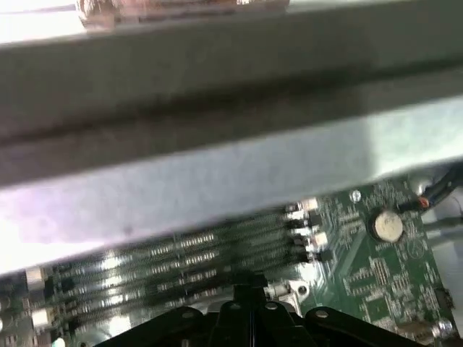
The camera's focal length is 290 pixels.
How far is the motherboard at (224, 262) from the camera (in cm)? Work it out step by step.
Actual size ≈ 23.5 cm
Edge pixels: (56, 264), (434, 261)
Apparent size = √((434 − 56)² + (264 − 261)²) = 378 px
Depth = focal length × actual size / apparent size = 290 × 23.5 / 378 = 18.0 cm
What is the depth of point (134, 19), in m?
0.208
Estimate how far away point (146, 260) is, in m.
0.164
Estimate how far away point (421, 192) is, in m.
0.213
